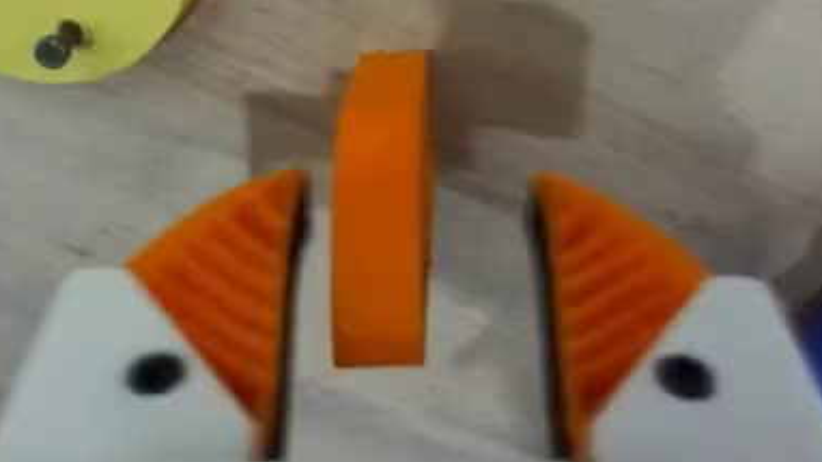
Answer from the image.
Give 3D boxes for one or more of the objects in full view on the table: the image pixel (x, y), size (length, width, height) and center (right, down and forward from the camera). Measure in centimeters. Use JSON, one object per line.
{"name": "orange rectangular block", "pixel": [381, 200], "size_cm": [4.2, 2.1, 9.1], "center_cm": [-0.5, -1.4, 19.5]}

